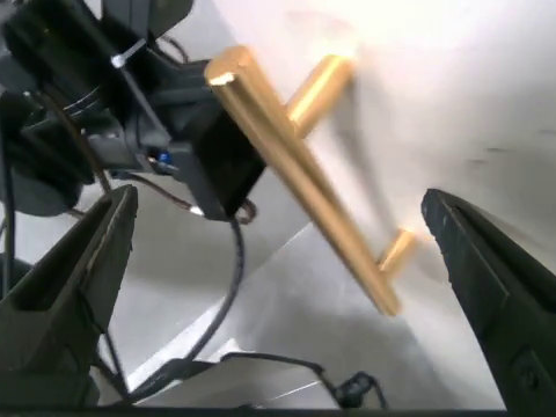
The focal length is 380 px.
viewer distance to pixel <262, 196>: 77.9 centimetres.
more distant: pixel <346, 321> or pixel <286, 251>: Pixel <286, 251>.
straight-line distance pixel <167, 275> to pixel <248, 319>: 23.2 centimetres.
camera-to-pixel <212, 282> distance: 86.8 centimetres.
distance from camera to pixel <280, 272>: 91.0 centimetres.
